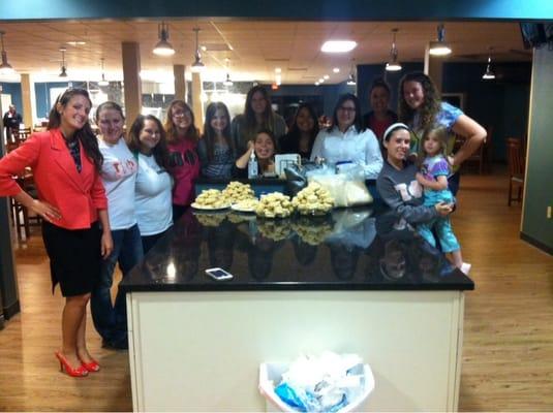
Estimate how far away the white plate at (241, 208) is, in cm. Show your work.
Endpoints: (231, 207), (255, 207)
Actual size ~ 12.8 cm
Apparent size = 255 - 231 = 24 px
Focal length ~ 520 px
Depth = focal length * actual size / apparent size = 520 * 12.8 / 24 = 277.3 cm
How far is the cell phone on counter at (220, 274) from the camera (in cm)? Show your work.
Endpoints: (207, 268), (231, 279)
Actual size ~ 8.2 cm
Apparent size = sqrt((231 - 207)**2 + (279 - 268)**2) = 26 px
Depth = focal length * actual size / apparent size = 520 * 8.2 / 26 = 164.0 cm
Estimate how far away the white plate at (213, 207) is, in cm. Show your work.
Endpoints: (190, 207), (230, 207)
Actual size ~ 21.5 cm
Apparent size = 230 - 190 = 40 px
Depth = focal length * actual size / apparent size = 520 * 21.5 / 40 = 279.5 cm
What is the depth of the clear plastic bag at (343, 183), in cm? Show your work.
Endpoints: (308, 180), (364, 180)
Actual size ~ 30.6 cm
Apparent size = 364 - 308 = 56 px
Depth = focal length * actual size / apparent size = 520 * 30.6 / 56 = 284.1 cm
